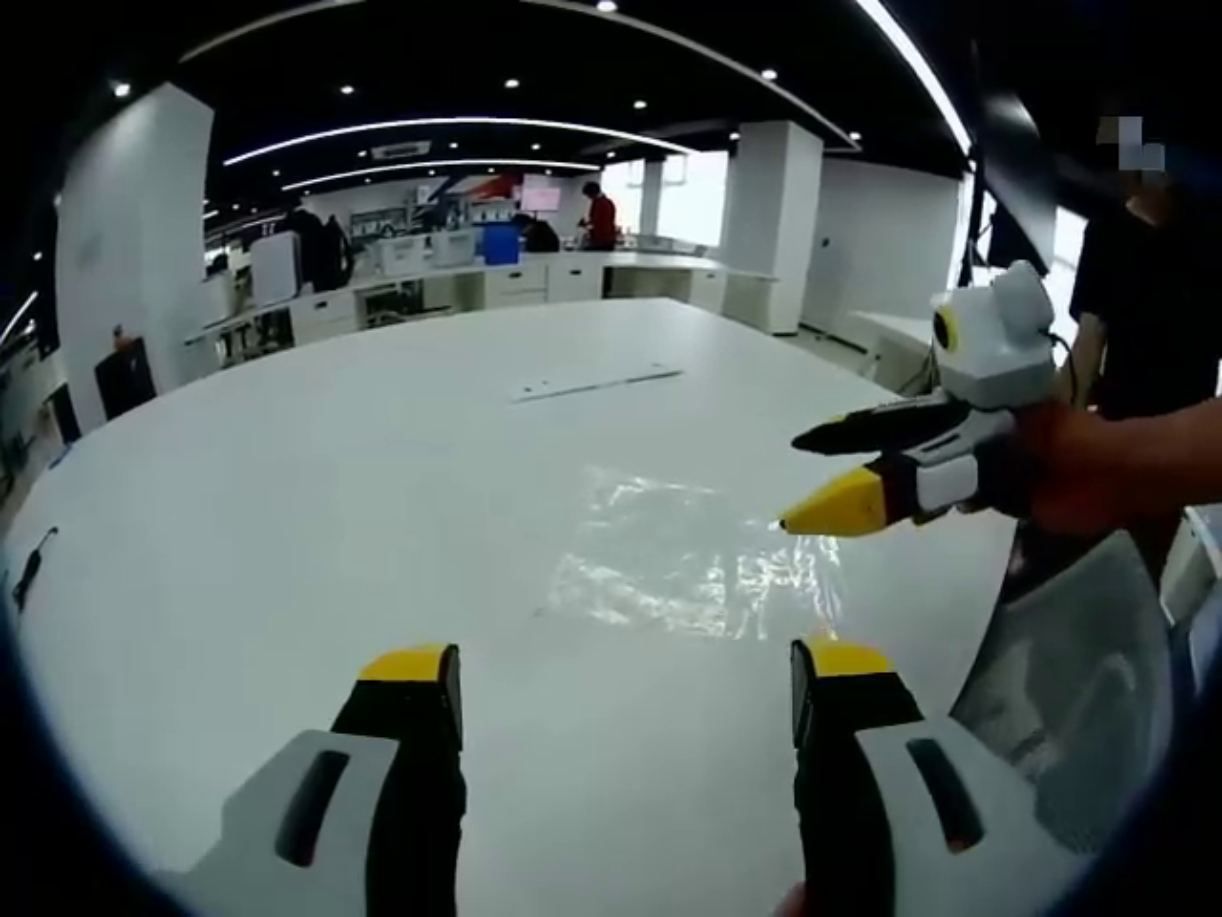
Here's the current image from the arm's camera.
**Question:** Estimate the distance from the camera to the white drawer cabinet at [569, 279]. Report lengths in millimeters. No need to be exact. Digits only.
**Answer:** 2552

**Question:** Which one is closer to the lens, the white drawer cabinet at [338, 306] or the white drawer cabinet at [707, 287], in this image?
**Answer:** white drawer cabinet at [338, 306]

